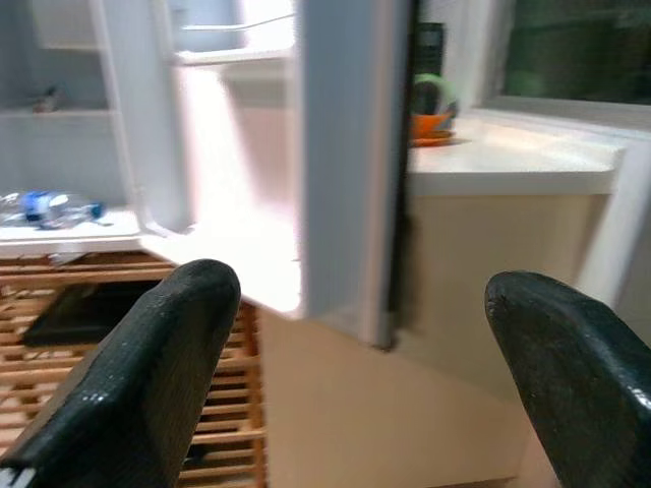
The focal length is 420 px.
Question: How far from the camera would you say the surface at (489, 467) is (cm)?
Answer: Seen from the camera, the surface at (489, 467) lies at a depth of 90cm.

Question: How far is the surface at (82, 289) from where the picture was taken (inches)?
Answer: The estimated depth of the surface at (82, 289) from the camera is 34in.

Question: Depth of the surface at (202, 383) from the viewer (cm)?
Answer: The surface at (202, 383) lies at roughly 8cm from the camera.

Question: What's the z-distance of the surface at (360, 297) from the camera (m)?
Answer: In camera coordinates, the surface at (360, 297) has a depth of 0.36m.

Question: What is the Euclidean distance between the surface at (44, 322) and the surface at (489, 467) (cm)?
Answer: The surface at (489, 467) lies at a distance from the surface at (44, 322) of about 96cm.

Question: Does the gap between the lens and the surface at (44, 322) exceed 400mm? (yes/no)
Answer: Yes

